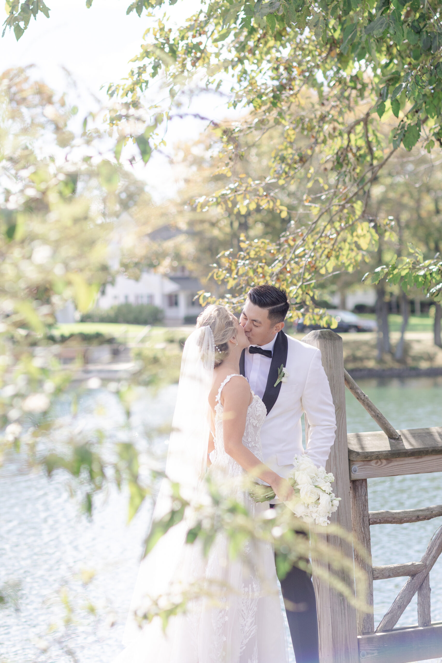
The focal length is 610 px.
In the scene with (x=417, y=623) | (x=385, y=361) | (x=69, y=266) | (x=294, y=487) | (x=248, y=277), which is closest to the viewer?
(x=69, y=266)

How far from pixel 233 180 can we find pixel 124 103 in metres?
2.41

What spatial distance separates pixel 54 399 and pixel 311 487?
1.96 meters

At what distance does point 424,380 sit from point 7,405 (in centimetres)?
2444

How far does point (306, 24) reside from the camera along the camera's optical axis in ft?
12.3

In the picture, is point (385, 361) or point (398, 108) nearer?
point (398, 108)

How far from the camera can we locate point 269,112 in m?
4.98

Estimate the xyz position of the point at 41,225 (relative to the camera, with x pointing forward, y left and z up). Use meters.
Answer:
(0.88, 0.26, 0.15)

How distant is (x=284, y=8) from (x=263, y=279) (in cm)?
203

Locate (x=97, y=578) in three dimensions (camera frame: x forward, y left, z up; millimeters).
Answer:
(1269, 259, -516)

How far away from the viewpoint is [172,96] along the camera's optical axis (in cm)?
308

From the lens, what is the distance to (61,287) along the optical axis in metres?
0.83

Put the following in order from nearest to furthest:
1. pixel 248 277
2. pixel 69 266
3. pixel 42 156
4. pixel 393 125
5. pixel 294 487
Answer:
pixel 69 266 → pixel 42 156 → pixel 294 487 → pixel 248 277 → pixel 393 125

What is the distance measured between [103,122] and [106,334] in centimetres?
68

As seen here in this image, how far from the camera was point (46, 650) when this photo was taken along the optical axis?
1.13 metres

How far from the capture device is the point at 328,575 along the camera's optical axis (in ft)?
3.33

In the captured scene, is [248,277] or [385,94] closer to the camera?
[385,94]

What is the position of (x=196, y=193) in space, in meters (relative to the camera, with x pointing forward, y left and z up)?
(18.09, 0.74, 4.12)

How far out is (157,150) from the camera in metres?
1.77

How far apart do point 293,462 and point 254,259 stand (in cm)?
282

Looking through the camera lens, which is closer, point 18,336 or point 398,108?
point 18,336

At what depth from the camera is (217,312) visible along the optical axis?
296cm

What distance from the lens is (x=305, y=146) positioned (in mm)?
5418
